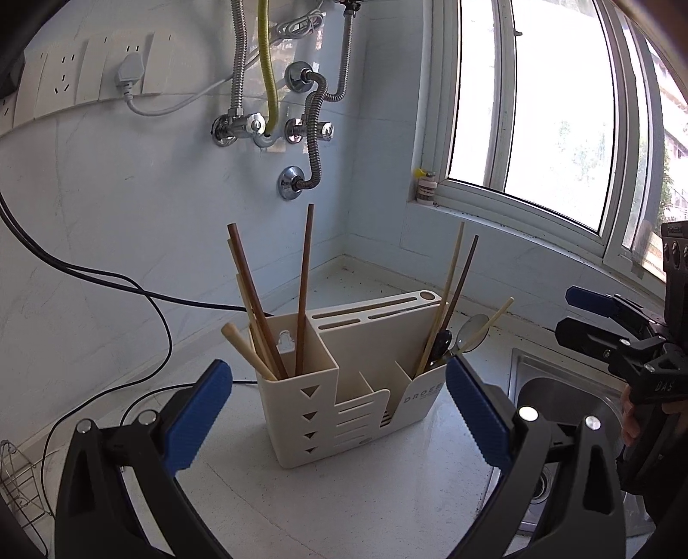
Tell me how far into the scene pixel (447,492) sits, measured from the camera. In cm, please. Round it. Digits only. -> 23
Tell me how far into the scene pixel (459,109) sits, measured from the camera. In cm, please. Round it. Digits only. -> 48
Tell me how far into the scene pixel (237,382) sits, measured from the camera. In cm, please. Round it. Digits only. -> 36
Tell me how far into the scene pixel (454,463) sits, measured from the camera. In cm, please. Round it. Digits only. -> 26
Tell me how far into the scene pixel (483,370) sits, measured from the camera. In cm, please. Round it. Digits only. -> 41
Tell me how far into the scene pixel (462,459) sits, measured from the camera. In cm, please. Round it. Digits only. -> 27
